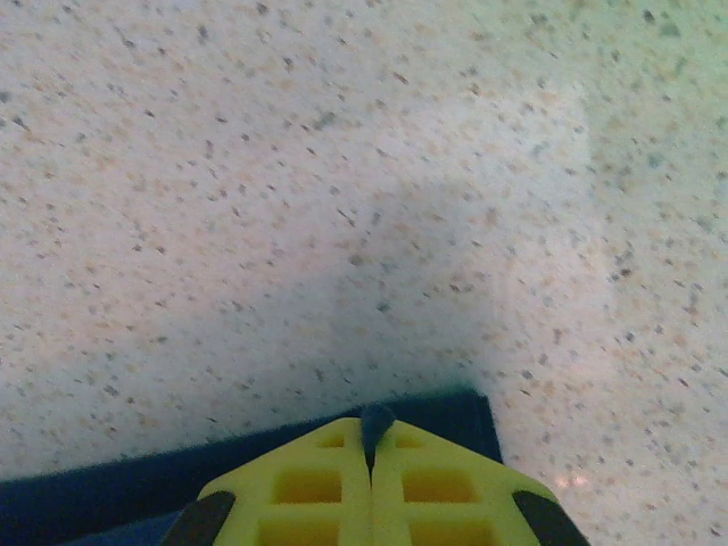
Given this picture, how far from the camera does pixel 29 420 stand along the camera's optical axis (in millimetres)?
163

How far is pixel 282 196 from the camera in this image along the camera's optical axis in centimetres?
14.2

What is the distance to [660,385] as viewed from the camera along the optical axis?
138mm

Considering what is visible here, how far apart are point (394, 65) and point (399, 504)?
0.391ft

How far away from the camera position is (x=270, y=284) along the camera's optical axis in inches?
5.76

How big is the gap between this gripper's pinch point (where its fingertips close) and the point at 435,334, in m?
0.06

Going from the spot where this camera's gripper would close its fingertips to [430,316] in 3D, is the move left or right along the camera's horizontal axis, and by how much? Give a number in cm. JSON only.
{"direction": "right", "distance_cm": 1.9}

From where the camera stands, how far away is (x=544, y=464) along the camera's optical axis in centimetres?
14.5

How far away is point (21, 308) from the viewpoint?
0.16 metres

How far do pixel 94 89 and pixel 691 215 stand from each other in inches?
7.45

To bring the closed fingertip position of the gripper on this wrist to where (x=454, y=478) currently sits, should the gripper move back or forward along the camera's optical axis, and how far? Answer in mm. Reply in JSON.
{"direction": "back", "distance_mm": 23}

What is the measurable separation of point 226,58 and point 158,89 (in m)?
0.03

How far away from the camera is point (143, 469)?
0.521ft

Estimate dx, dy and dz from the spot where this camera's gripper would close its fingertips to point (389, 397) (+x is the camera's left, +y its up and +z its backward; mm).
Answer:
(-7, -5, -54)

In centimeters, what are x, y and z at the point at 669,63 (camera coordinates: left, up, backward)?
(-8.6, 6.1, -12.5)

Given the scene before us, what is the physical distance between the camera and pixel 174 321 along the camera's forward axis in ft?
0.50

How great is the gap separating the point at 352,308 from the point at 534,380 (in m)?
0.06

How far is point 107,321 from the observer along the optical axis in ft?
0.51

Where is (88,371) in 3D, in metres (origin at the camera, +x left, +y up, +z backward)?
(0.099, -0.034, -0.158)

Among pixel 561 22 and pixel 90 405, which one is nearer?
pixel 561 22

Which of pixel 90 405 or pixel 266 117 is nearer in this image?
pixel 266 117

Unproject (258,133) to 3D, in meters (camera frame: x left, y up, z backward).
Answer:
(0.034, 0.045, -0.140)

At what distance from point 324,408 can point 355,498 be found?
0.09 metres

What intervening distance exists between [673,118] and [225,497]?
0.15 m
